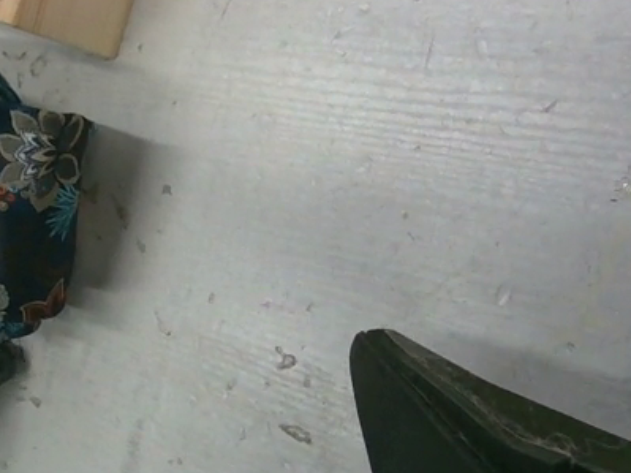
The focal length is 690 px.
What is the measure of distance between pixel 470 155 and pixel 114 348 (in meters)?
0.139

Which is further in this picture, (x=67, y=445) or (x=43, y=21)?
(x=67, y=445)

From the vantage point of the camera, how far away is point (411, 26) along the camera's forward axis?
0.687 feet

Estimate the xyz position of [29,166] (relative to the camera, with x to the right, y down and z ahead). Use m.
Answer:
(-0.085, -0.021, 0.195)

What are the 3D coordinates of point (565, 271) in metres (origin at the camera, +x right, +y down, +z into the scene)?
(0.065, 0.009, 0.198)

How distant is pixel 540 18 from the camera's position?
7.83 inches

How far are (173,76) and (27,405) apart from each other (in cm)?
14.2

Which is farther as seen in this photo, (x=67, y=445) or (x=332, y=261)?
(x=67, y=445)

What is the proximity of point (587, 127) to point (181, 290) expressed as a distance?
13.1 cm

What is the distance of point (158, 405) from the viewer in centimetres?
23.9

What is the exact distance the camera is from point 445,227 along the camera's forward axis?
208 mm

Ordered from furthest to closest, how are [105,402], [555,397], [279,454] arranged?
[105,402], [279,454], [555,397]

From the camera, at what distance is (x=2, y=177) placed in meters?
0.194

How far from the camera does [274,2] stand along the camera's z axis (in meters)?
0.222

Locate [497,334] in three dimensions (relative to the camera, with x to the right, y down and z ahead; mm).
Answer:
(49, 27, 204)

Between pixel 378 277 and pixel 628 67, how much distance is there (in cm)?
8.4

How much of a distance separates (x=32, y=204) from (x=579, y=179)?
153mm

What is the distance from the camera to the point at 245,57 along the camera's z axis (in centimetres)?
22.6

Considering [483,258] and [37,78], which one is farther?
[37,78]

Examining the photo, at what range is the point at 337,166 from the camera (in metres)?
0.217

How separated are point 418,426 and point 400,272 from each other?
0.098m

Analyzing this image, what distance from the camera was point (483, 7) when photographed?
0.667ft

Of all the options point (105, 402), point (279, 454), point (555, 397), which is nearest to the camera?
point (555, 397)
